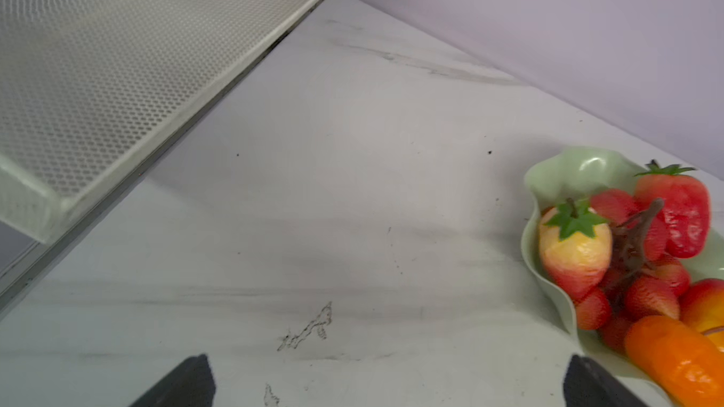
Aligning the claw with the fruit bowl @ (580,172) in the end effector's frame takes 199 millimeters to the right and 78 millimeters down.
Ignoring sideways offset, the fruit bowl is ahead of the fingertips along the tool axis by 271 millimeters.
